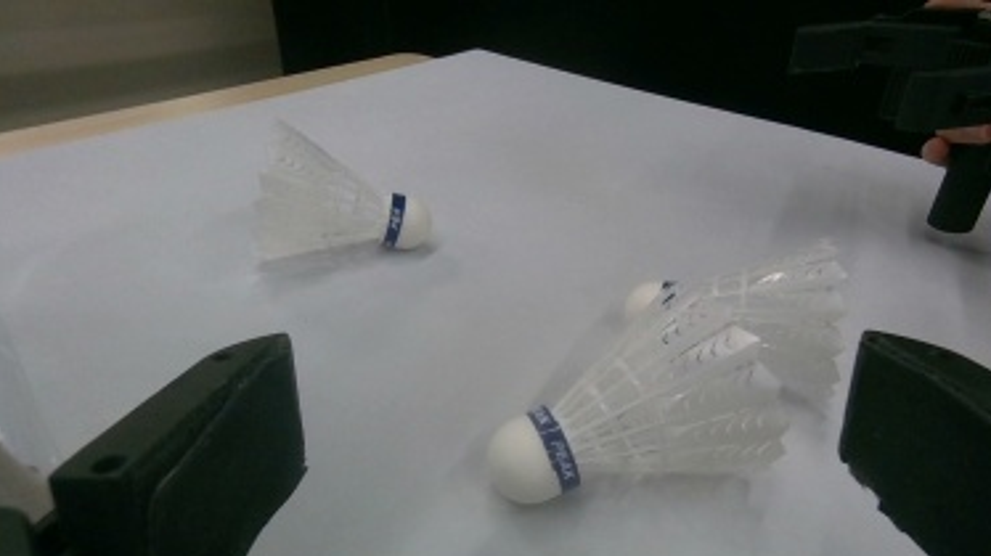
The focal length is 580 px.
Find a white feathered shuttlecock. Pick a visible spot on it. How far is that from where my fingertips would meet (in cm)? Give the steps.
Where the fingertips would meet: at (561, 356), depth ≈ 11.4 cm
White feathered shuttlecock: at (669, 411), depth ≈ 16.0 cm
Ahead = object depth - fingertip depth = 16.0 - 11.4 = 4.6 cm
Right of the fingertips ≈ 3.4 cm
Down from the fingertips ≈ 1.9 cm
Straight-line distance = √(ahead² + right² + down²) = √(4.6² + 3.4² + 1.9²) = 6.0 cm
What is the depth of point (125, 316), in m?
0.23
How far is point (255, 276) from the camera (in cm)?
25.6
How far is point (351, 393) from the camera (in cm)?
20.6
